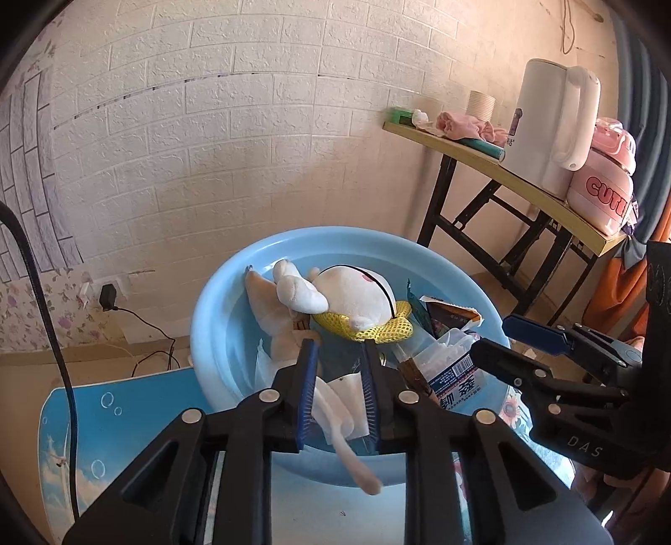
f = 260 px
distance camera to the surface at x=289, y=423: 70 mm
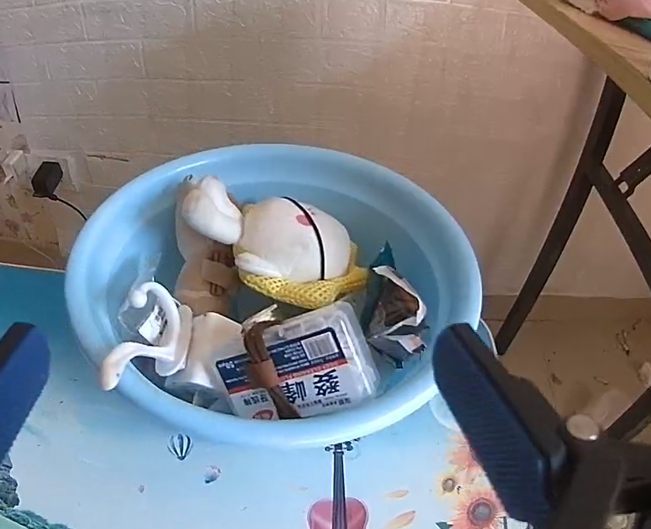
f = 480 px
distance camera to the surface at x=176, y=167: 350 mm
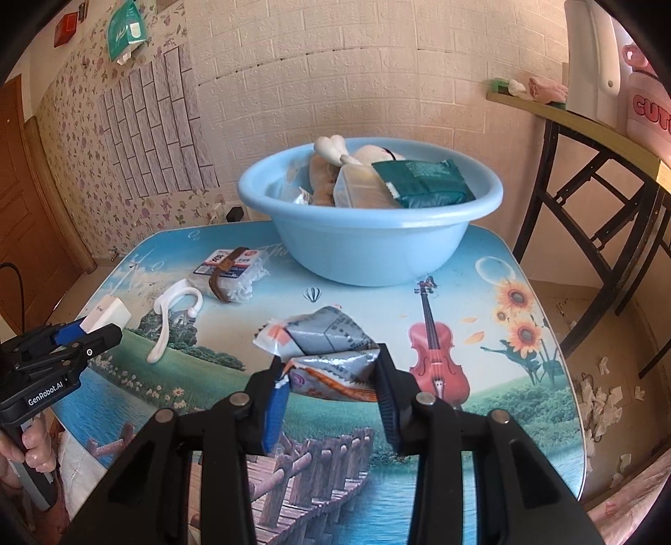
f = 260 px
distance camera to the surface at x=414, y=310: 210 mm
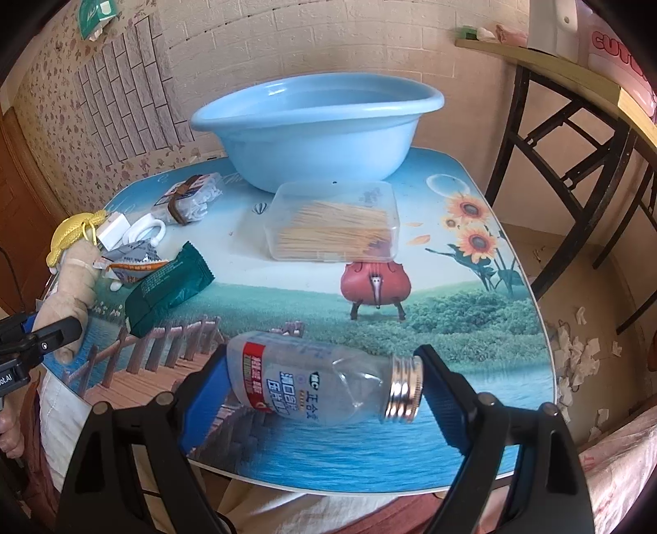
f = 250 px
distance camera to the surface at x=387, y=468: 93 mm
